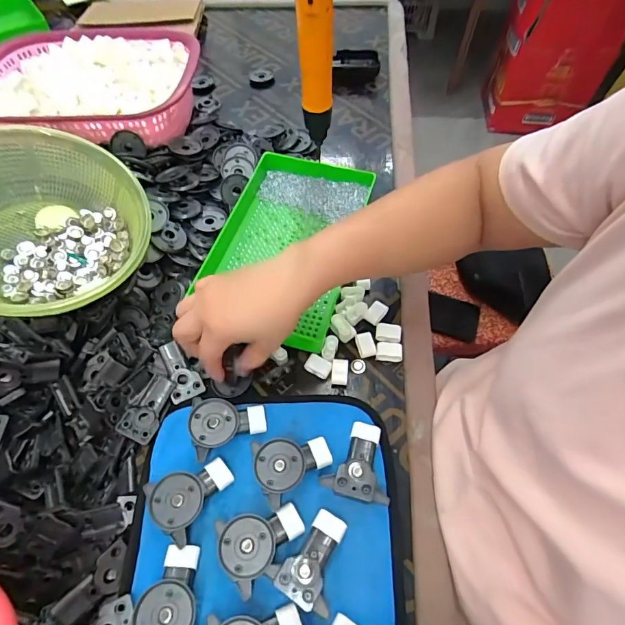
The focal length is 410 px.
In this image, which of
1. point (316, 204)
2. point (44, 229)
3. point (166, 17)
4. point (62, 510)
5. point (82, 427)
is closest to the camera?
point (62, 510)

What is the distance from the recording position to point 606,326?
22.9 centimetres

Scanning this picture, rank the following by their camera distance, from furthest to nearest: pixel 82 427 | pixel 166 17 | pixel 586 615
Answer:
pixel 166 17 > pixel 82 427 > pixel 586 615

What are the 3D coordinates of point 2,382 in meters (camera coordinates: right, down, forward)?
(-0.265, 0.060, 0.351)

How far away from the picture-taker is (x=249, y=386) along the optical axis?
15.85 inches

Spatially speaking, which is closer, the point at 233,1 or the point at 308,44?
the point at 308,44

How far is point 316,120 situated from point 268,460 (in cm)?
37.1

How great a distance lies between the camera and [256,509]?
1.164 ft

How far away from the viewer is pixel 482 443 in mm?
301

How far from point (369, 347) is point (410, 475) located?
0.13m

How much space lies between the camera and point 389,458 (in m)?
0.36

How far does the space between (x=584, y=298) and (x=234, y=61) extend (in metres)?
0.69

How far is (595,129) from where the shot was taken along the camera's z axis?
10.37 inches

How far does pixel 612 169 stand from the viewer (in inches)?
9.73

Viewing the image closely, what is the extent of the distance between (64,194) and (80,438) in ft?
0.85

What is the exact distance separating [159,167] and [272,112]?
21.3 centimetres

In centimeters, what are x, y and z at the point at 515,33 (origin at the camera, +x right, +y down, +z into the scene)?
(67.8, -93.2, 137.3)

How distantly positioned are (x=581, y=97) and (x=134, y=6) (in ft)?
4.96

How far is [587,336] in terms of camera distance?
23.8 centimetres

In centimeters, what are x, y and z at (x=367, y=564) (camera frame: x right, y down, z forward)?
(4.3, 19.4, 31.7)

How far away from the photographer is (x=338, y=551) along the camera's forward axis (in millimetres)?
324

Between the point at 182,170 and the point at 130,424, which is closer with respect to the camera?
the point at 130,424
